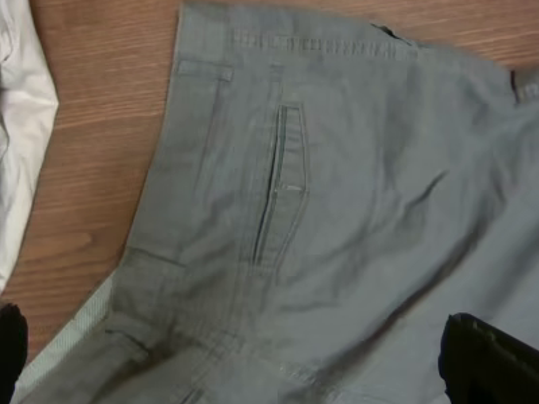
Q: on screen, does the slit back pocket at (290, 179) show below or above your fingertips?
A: above
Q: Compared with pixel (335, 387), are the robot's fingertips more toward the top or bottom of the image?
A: top
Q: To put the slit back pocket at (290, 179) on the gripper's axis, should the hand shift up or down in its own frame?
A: down
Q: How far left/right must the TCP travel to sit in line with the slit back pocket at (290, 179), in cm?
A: right by 4.5 cm
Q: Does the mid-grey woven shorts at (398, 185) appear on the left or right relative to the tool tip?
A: right
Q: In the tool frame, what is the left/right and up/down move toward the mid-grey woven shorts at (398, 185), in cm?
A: right by 13.5 cm, down by 9.6 cm
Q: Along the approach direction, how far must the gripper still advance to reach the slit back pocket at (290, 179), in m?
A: approx. 0.253 m
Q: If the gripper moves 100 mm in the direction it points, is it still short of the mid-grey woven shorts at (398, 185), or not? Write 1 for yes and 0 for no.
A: 1
